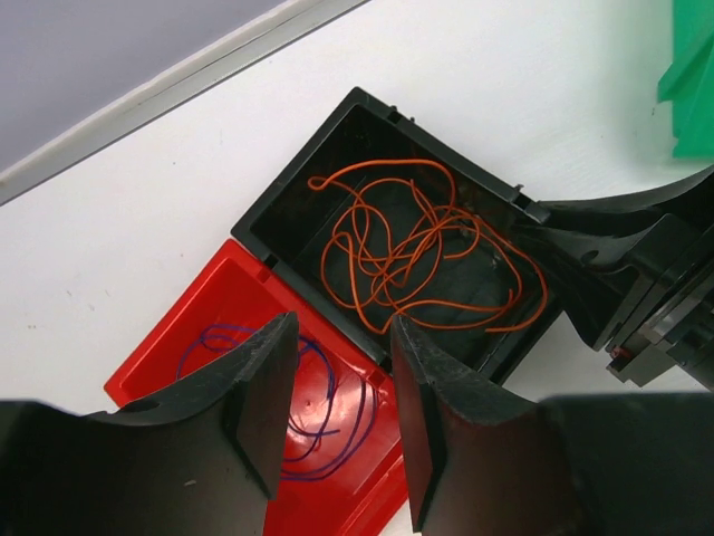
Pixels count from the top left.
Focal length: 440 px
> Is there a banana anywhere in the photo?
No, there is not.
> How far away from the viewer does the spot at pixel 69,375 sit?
14.6 inches
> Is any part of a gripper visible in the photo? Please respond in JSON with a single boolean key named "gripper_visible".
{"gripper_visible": true}
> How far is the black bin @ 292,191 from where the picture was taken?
10.5 inches
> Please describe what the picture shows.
A view past dark gripper fingers shows a red bin holding blue-purple cord and a black bin holding tangled orange cord on a white surface, with another black gripper at the right and a green object in the upper right corner.
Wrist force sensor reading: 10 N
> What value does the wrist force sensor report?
10 N
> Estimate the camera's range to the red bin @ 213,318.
11.4 inches
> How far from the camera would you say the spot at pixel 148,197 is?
15.0 inches
